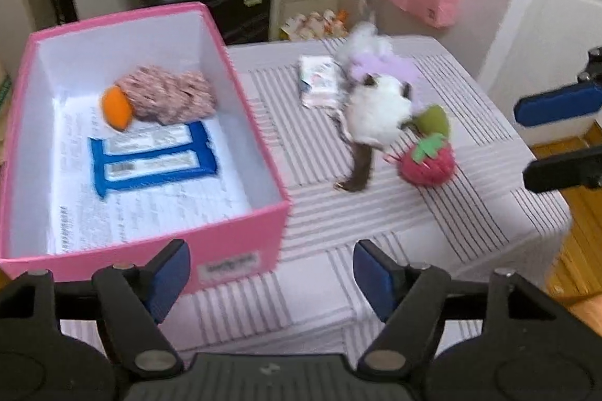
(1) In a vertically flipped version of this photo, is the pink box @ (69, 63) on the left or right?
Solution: left
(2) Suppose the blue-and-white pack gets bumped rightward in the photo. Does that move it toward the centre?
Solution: yes
